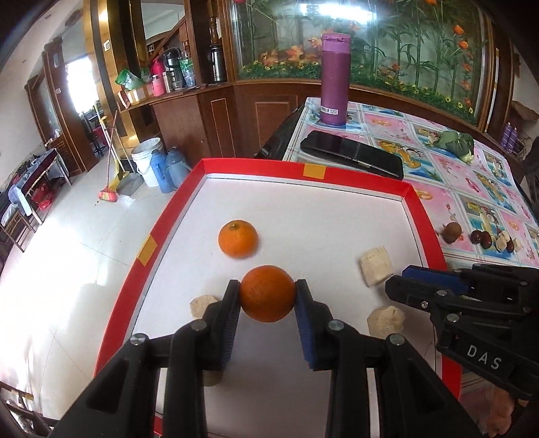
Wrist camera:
Input: Considering only width, is the round orange at pixel (266, 288) too wide to pass between fingers opened to 7 centimeters?
Output: No
Input: Tell me whether the red-rimmed white tray at pixel (315, 218) has to head closer to the camera or farther from the camera to reach the purple bottle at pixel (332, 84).
Output: farther
Input: Using the round orange at pixel (266, 288) as the anchor, which vertical direction in the image is the red-rimmed white tray at pixel (315, 218)? Answer up or down.
Output: up
Input: To get to the purple bottle, what vertical direction in the photo does the round orange at pixel (266, 288) need to move in?
Output: up
